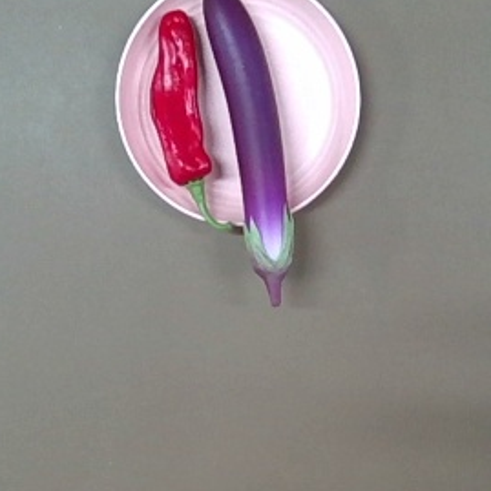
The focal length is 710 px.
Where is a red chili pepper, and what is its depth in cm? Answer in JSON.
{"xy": [174, 79], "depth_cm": 55.7}
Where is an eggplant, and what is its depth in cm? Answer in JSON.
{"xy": [236, 42], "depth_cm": 53.4}
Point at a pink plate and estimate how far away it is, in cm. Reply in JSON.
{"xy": [309, 52], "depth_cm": 57.7}
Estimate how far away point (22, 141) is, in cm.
60.8
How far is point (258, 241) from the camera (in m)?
0.555
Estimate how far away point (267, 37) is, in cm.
57.8
